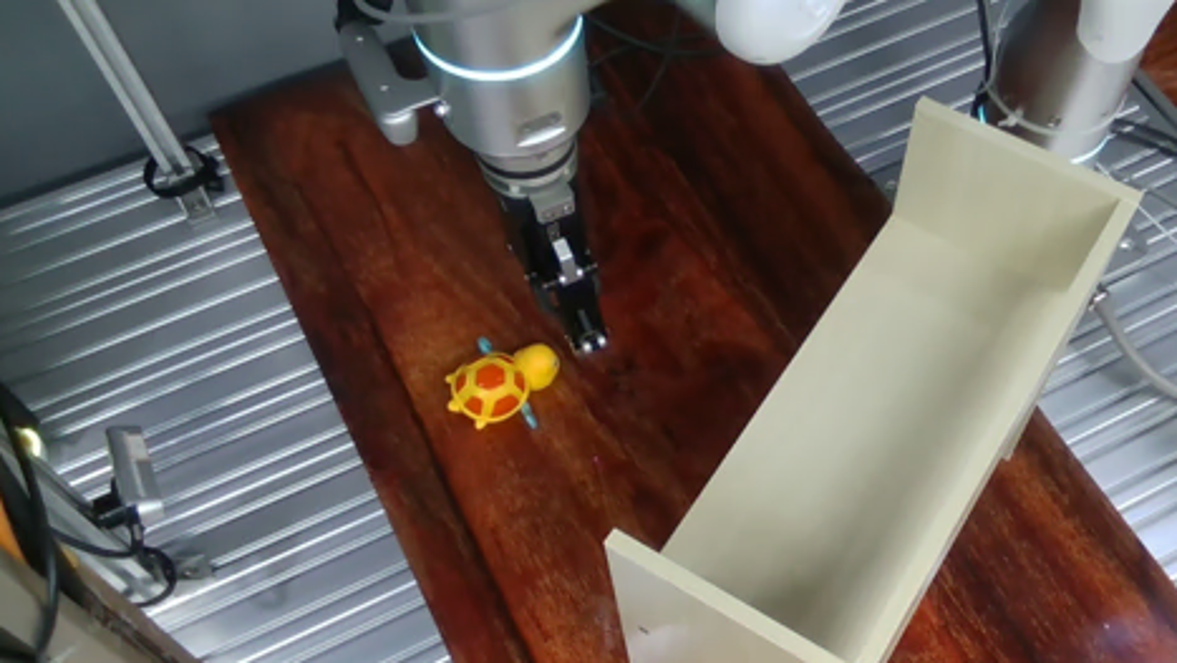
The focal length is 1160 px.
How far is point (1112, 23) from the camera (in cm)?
91.6
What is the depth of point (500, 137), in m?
0.723
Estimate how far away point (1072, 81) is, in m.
0.984
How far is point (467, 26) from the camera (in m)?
0.642
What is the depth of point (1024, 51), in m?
0.993
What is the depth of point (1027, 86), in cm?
101.1
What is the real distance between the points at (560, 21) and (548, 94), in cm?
4.9
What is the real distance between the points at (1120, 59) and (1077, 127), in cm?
7.7
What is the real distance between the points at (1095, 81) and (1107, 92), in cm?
2.5
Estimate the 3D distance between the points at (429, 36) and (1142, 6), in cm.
56.1
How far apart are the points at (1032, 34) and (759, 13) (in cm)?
44.5
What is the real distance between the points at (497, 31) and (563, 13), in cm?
4.4
